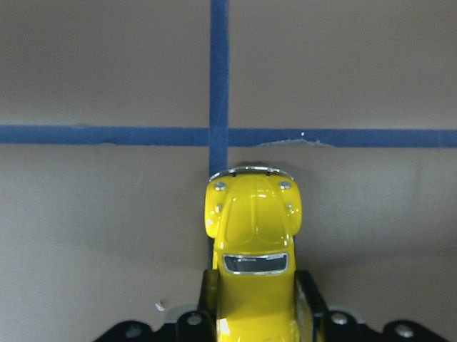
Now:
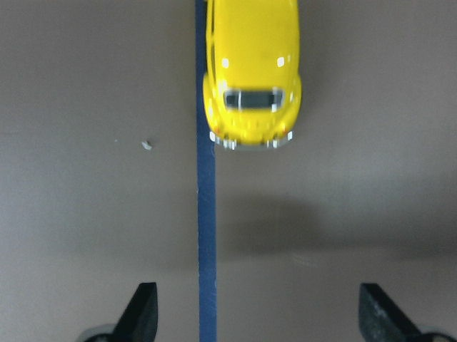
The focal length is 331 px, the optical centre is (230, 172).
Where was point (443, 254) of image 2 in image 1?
out of view
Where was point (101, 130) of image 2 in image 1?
[116, 288]
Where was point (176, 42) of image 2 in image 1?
[189, 208]
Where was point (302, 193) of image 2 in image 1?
out of view
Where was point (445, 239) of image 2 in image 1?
out of view
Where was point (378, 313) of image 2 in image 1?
on the gripper
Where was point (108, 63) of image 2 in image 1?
[124, 227]
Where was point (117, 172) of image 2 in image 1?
hidden
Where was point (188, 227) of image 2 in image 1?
out of view
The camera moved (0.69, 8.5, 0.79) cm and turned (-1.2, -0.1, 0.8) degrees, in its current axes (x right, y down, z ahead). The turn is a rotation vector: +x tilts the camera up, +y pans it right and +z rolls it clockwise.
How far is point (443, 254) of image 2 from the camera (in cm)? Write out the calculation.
Match in image 1: out of view, so can't triangulate
Estimated depth ~ 18.6 cm
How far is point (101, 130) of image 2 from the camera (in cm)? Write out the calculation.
Match in image 1: (116, 288)
Lens distortion: small
With the camera's turn undone = (116, 288) rotated by (1.2, 0.1, -0.8) degrees = (119, 282)
Disparity in y = 282 - 130 = 152 px
Pixels from centre = 282 - 172 = 110 px
Depth = (focal length * move down - pixels from centre * move ahead) / disparity = (331 * 8.5 - 110 * 0.79) / 152 = (2813.5 - 86.9) / 152 = 2726.6 / 152 = 17.9 cm
